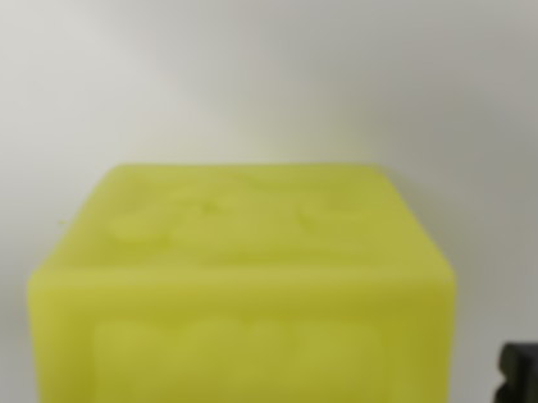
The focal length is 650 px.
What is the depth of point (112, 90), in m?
0.130
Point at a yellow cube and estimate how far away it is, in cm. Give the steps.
Pixel: (241, 330)
Opposite edges: (31, 327), (452, 327)
Span in the image = 452 - 31 = 421 px
True span ≈ 5.7 cm
Distance = focal length * true span / span in the image = 650 * 5.7 / 421 = 8.8 cm
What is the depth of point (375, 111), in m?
0.131
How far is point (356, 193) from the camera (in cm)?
11.6
